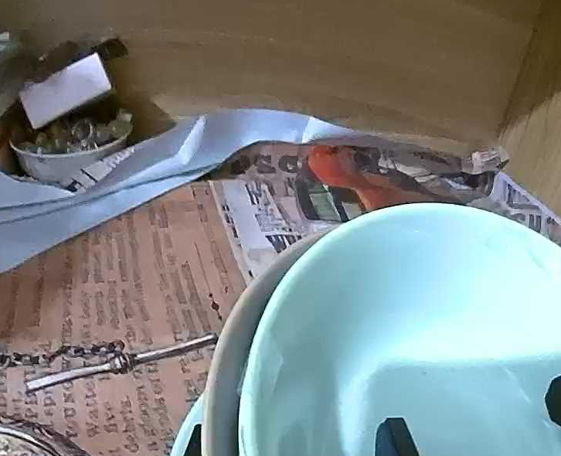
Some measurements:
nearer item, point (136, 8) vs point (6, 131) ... point (6, 131)
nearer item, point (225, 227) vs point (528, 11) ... point (225, 227)
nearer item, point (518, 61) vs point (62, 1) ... point (62, 1)
